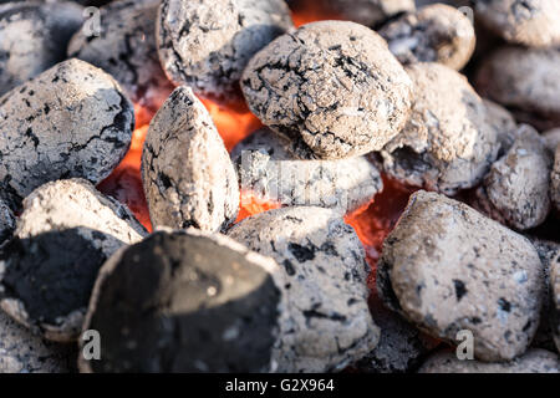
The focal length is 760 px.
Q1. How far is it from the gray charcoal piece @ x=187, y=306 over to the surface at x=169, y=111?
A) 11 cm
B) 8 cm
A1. B) 8 cm

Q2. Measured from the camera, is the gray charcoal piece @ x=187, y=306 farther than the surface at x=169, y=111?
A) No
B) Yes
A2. A) No

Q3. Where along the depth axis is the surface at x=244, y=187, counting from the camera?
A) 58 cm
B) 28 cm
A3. B) 28 cm

